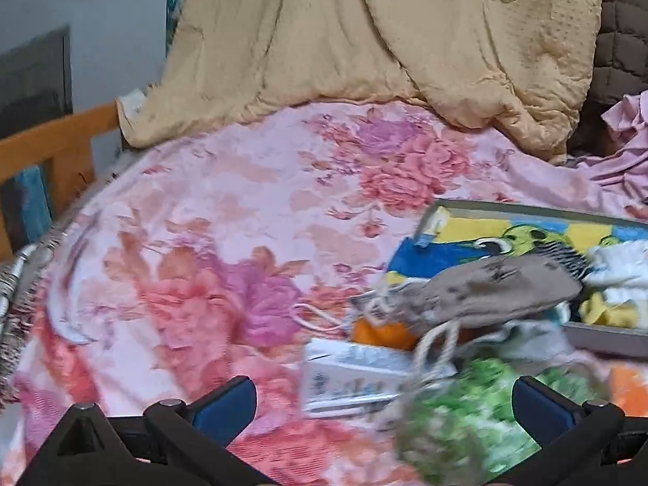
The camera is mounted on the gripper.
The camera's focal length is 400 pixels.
Mirror the photo across its vertical centre line. From the beige drawstring pouch, which way is the white packet @ (x=347, y=380) now, right or left?
Answer: right
If a robot asked for the item further right, in the camera's view, chose wrongly, which did it take, the white packet @ (x=347, y=380) or the beige drawstring pouch?
Answer: the white packet
Should a rope on the white cloth @ (x=640, y=268) be pulled leftwards to centre it in the frame?
Answer: yes
Suppose a half-photo thumbnail must exclude the part of the grey shallow box @ (x=640, y=343). Which half, left or right, should it show?
Answer: left
